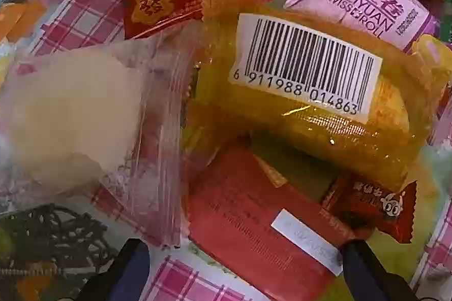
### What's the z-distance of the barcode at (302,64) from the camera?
9.5 cm

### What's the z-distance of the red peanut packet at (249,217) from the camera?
13.0 cm

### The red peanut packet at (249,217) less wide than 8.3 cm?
Yes

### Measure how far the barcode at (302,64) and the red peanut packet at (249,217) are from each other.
6.7 cm

